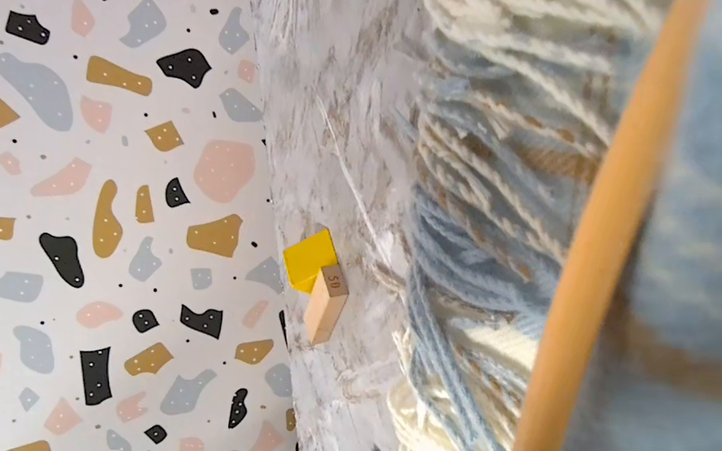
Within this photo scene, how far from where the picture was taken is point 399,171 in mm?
314

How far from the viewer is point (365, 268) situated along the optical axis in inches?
14.85

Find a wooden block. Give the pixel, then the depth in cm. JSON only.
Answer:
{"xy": [327, 313], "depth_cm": 42.4}

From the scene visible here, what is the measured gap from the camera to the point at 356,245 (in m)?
0.385

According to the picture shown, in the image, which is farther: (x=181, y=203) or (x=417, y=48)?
(x=181, y=203)

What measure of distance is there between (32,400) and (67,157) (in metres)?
0.213

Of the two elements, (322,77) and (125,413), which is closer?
(322,77)

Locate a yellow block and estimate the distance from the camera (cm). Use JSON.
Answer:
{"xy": [310, 257], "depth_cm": 43.3}

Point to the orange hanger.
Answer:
(559, 334)

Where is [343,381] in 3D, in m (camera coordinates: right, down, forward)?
(-0.012, 0.117, 0.444)

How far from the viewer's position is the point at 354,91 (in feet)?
1.185

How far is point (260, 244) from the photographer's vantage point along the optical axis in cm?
63.4

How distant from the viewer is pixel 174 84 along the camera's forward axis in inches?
23.38

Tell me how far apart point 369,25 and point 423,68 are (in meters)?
0.066

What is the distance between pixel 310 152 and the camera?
1.486 feet

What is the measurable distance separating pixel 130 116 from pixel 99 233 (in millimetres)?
105

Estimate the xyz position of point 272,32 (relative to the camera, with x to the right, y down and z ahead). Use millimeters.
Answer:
(-65, -143, 506)

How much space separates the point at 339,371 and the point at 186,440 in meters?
0.264

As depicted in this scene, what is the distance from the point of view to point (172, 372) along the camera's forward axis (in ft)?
2.017

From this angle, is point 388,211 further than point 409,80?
Yes
